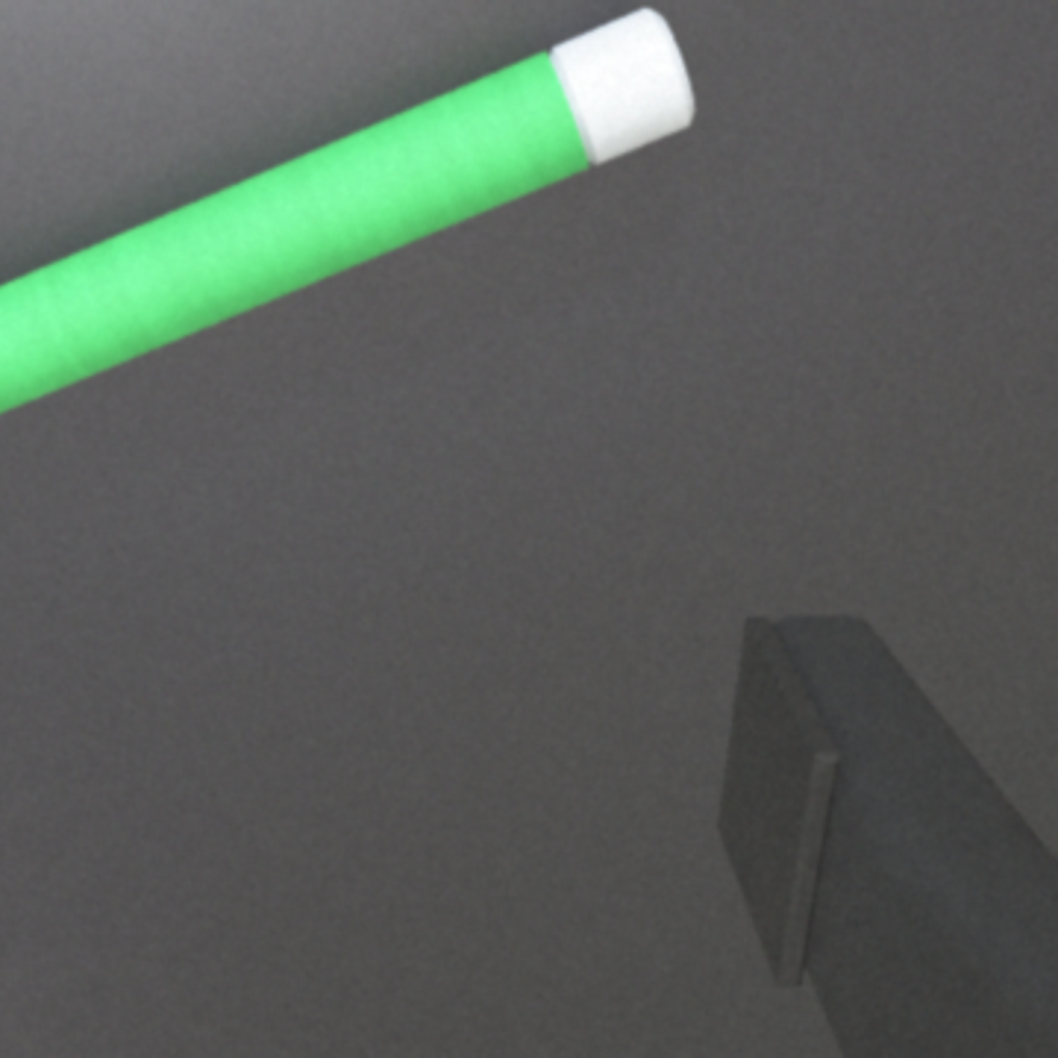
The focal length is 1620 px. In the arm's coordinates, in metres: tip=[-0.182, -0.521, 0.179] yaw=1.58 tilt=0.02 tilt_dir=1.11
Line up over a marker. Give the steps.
Marker: pixel (248, 245)
Spot straight below the gripper: (218, 306)
Gap right in the image: about 0.003 m
Gap up in the image: about 0.008 m
Image right, in the arm's axes = (cos(yaw), sin(yaw)) = (cos(1.58), sin(1.58)) = (-0.009, 1.000)
Image up, in the arm's axes = (-sin(yaw), cos(yaw)) = (-1.000, -0.009)
Move = gap right * image right + gap up * image up = 0.003 * (-0.009, 1.000) + 0.008 * (-1.000, -0.009) = (-0.008, 0.003) m
New position = tip + move = (-0.182, -0.521) + (-0.008, 0.003) = (-0.190, -0.518) m
Length of the move = sqrt((-0.008)^2 + 0.003^2) = 0.009 m
Already lined up (within 0.02 m)? 0.009 < 0.02, so yes
